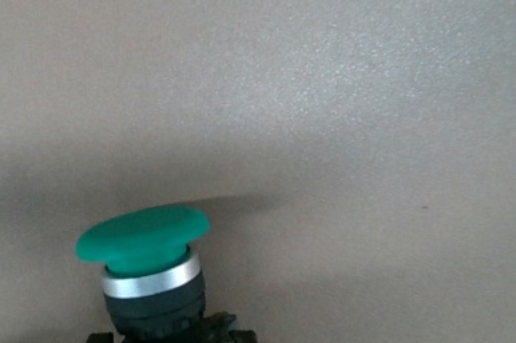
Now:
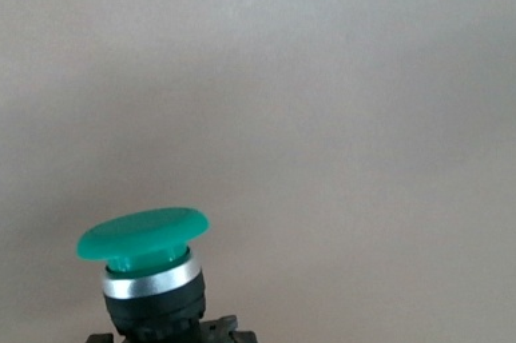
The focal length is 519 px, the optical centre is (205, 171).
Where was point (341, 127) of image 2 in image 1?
out of view
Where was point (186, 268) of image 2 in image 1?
moved
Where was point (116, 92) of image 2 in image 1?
out of view
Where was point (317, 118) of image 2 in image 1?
out of view
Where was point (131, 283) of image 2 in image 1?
moved
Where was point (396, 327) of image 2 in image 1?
out of view
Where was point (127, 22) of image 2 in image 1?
out of view
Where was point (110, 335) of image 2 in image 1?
on the gripper
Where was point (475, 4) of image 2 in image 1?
out of view
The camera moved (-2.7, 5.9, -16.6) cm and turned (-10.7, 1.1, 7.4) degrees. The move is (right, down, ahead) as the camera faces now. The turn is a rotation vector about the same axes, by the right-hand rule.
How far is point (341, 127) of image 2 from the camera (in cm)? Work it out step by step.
Same point in image 1: out of view, so can't triangulate
Depth ≈ 34.3 cm
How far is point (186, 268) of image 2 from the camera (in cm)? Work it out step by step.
Same point in image 1: it moved, so can't triangulate
Depth ≈ 14.4 cm
